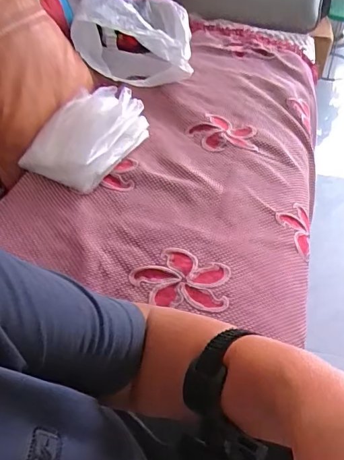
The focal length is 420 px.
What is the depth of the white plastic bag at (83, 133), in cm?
79.4
